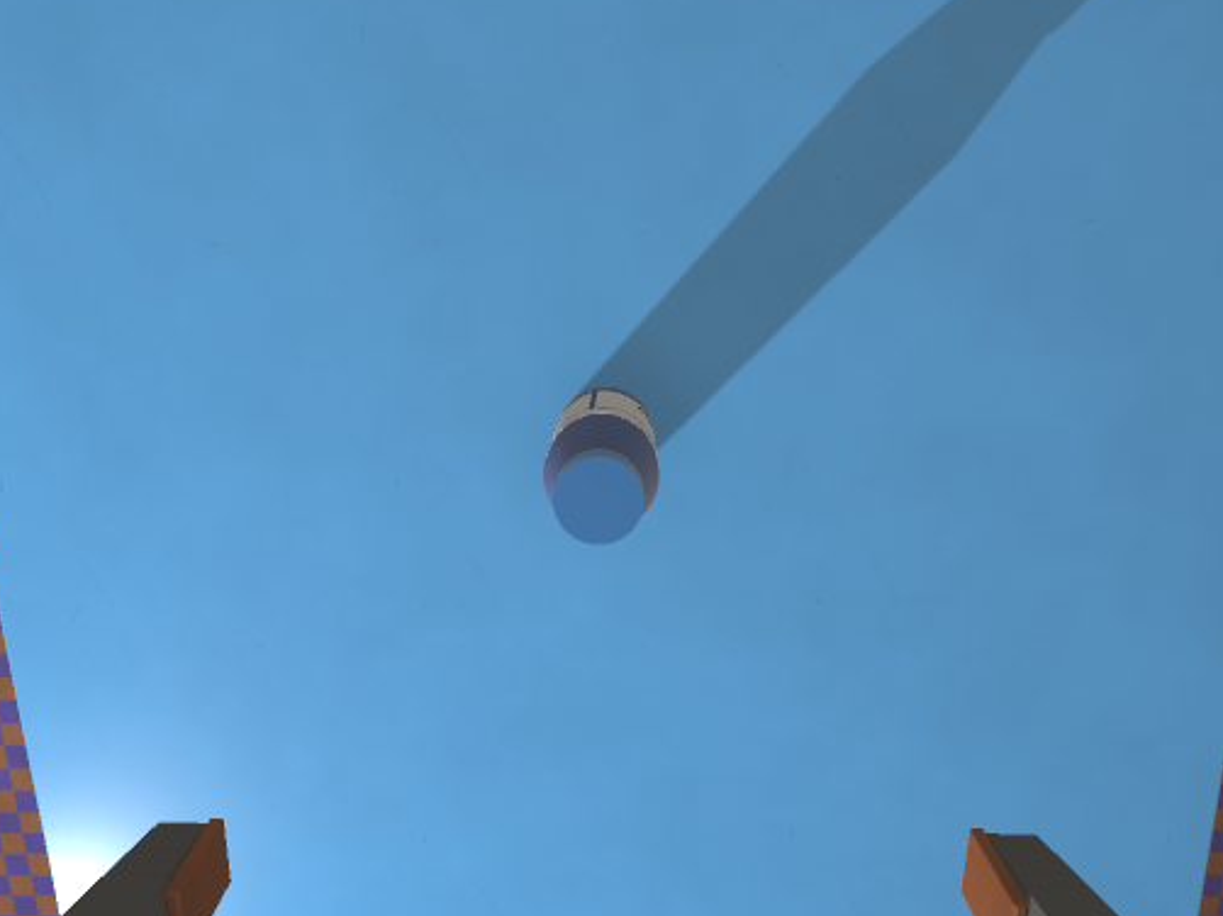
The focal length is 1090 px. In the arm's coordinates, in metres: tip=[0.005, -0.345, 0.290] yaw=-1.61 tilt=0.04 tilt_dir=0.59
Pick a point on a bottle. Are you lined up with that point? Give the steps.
Bottle: pixel (602, 466)
Going straight down, the gripper lands at: (612, 511)
Gap right in the picture ≈ -0.004 m
Gap up in the picture ≈ 0.015 m
Picture right, in the arm's axes = (cos(yaw), sin(yaw)) = (cos(-1.61), sin(-1.61)) = (-0.039, -0.999)
Picture up, in the arm's axes = (-sin(yaw), cos(yaw)) = (0.999, -0.039)
Move = gap right × picture right + gap up × picture up = -0.004 × (-0.039, -0.999) + 0.015 × (0.999, -0.039) = (0.015, 0.003) m
Goal = tip + move = (0.005, -0.345) + (0.015, 0.003) = (0.020, -0.342) m
Length of the move = √(0.015² + 0.003²) = 0.015 m
Lined up (within 0.02 m)? 0.015 < 0.02, so yes
